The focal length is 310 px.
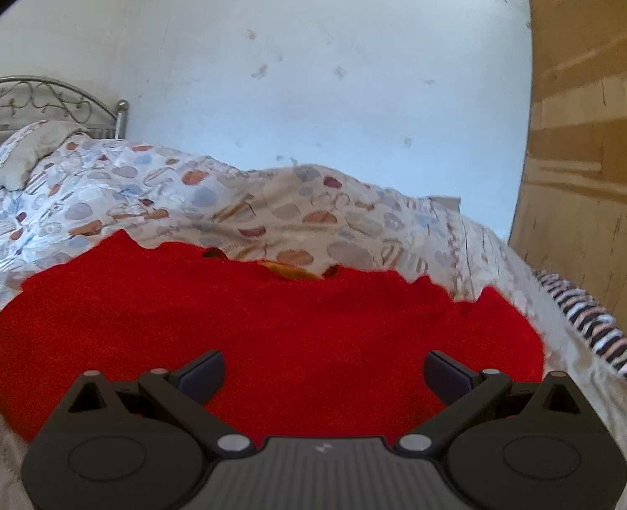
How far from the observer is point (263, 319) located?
218 millimetres

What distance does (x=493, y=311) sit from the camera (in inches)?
9.55

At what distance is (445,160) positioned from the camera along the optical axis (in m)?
1.344

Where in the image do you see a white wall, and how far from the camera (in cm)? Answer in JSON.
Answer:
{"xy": [322, 93], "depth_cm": 138.4}

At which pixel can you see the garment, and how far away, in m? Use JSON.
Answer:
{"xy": [280, 322], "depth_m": 0.219}

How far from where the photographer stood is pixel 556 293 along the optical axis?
0.522 m

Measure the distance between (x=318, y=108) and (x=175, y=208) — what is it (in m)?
1.093

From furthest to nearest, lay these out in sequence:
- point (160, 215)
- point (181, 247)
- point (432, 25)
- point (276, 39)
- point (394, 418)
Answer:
1. point (276, 39)
2. point (432, 25)
3. point (160, 215)
4. point (181, 247)
5. point (394, 418)

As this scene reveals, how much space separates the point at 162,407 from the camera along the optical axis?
0.066m

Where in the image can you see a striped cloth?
(593, 327)

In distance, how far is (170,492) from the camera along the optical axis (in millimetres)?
37

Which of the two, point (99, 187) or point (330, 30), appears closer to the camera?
point (99, 187)

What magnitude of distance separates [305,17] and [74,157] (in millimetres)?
1313

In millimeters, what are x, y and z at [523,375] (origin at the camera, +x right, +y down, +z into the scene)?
(141, 78, 162)

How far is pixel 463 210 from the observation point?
1383 mm

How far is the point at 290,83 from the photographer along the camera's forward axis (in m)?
1.398

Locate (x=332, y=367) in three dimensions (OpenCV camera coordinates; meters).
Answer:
(0.011, 0.068, 0.179)

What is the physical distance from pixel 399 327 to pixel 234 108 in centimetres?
158.5

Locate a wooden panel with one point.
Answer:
[589, 155]

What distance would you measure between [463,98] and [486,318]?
1.428 metres

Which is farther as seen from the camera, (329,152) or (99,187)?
(329,152)
